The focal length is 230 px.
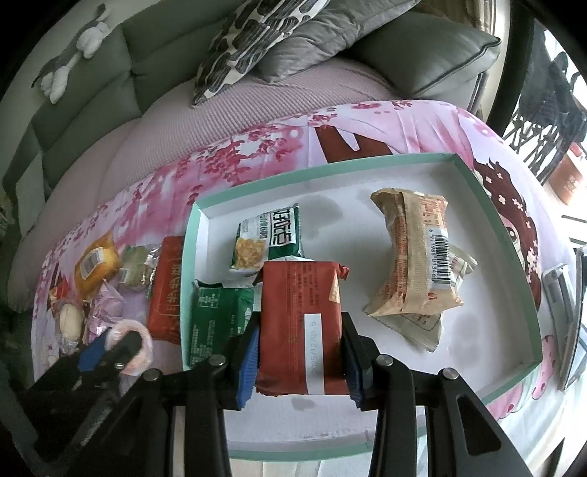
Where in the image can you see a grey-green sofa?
(109, 73)

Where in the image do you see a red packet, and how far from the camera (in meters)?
[167,289], 0.195 meters

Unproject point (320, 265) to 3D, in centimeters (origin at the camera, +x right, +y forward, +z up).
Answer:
(1.2, 11.8, -0.4)

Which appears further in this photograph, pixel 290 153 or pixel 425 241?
pixel 290 153

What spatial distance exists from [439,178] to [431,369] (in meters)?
0.193

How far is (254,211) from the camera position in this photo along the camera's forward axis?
0.224 m

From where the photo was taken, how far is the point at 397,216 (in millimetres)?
135

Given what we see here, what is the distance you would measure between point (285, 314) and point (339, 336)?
0.027 meters

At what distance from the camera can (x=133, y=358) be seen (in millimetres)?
127

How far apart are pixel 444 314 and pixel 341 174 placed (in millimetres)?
158

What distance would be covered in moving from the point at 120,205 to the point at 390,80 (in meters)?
0.548

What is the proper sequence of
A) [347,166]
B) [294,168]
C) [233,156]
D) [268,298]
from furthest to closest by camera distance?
[233,156] → [294,168] → [347,166] → [268,298]

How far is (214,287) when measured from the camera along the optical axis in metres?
0.171

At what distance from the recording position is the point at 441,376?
0.063m

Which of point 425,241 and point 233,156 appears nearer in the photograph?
point 425,241

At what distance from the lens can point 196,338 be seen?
153mm

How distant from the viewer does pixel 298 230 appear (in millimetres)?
172

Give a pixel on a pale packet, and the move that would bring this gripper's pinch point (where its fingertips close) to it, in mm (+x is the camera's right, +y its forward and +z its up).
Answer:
(421,330), offset (91, 15, -17)

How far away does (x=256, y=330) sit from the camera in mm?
100

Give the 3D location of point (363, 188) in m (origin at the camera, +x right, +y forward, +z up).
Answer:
(0.066, 0.213, 0.071)

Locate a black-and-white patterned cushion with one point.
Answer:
(249,40)

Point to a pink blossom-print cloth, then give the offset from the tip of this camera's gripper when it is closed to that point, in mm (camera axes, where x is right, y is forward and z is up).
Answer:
(256,146), offset (-55, 139, 185)
